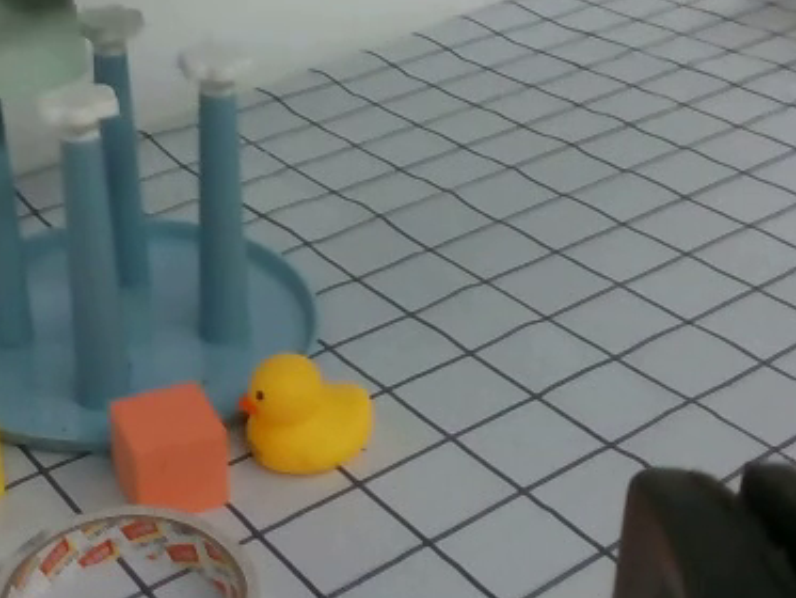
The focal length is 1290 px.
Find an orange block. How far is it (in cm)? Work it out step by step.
Pixel: (167, 430)
Opposite edges: (156, 392), (183, 508)
Span in pixels = sqrt((183 - 156)^2 + (508 - 392)^2) = 119 px
True span: about 4.1 cm
Depth = focal length * true span / span in pixels = 1290 * 4.1 / 119 = 44.4 cm
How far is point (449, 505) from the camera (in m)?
0.456
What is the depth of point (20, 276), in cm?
53.3
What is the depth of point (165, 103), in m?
0.751
